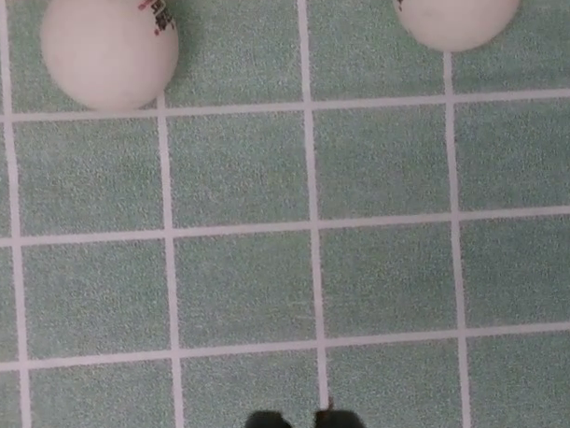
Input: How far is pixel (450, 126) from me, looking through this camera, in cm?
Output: Looks like 28 cm.
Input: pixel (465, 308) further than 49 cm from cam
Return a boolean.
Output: false
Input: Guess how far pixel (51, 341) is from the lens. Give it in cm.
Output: About 27 cm from the camera.
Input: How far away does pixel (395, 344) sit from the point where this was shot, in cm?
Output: I'd estimate 28 cm.
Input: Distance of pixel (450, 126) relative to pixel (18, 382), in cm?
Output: It's about 16 cm.
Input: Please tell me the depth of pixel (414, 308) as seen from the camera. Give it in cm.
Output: Roughly 28 cm.
